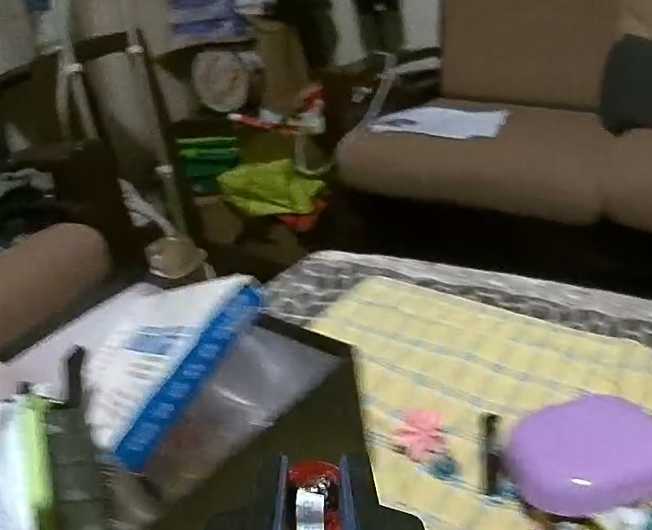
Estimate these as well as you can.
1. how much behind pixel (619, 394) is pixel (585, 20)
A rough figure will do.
~860 mm.
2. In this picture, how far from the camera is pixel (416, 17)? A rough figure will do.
~1764 mm.
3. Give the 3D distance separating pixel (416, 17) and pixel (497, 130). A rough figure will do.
~793 mm.
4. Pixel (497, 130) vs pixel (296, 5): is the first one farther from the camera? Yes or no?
No.
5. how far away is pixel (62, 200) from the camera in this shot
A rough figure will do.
~1039 mm.
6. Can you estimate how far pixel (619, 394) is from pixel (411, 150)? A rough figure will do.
~854 mm.
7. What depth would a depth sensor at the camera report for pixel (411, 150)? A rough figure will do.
~1192 mm.
